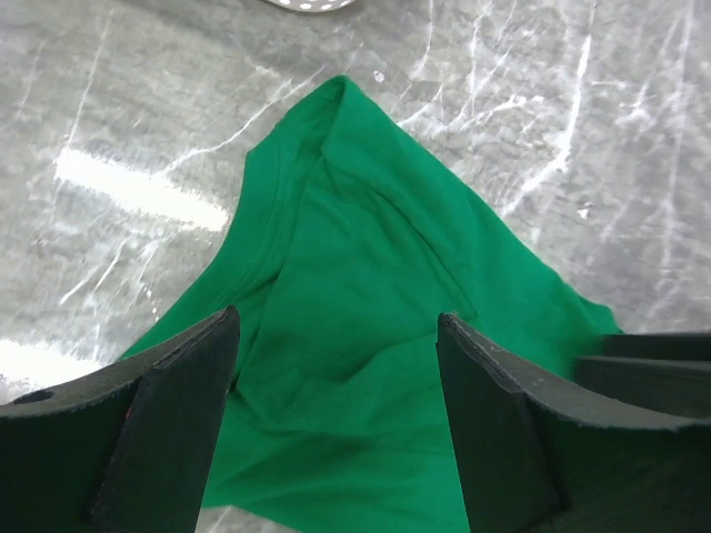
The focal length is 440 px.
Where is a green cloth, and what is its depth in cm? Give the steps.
Position in the image: (357, 241)
Opposite edges: (235, 505), (471, 191)
Size in the image = √((471 − 235)² + (505 − 191)²) = 393 px
Actual size ≈ 22.5 cm
Distance = focal length × actual size / size in the image = 440 × 22.5 / 393 = 25.2 cm
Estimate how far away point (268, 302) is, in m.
0.231
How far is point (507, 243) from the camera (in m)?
0.283
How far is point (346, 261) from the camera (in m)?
0.245
